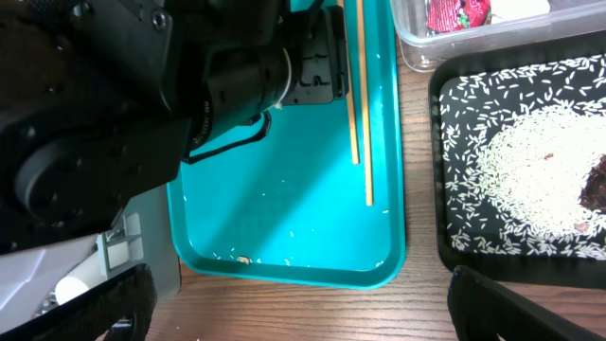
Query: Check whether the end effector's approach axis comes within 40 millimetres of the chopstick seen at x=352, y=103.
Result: No
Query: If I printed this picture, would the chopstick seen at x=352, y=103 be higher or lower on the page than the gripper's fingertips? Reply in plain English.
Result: The chopstick seen at x=352, y=103 is higher in the picture.
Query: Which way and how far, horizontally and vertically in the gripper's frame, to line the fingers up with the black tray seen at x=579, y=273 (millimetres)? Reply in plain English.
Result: To line the gripper up with the black tray seen at x=579, y=273 in its own frame, it should move 234 millimetres right and 115 millimetres down.
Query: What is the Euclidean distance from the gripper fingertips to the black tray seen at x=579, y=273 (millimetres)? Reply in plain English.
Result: The straight-line distance between the gripper tips and the black tray seen at x=579, y=273 is 290 millimetres.
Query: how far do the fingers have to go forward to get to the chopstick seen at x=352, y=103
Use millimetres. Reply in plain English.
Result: The gripper's remaining advance to be level with the chopstick seen at x=352, y=103 is 245 millimetres.
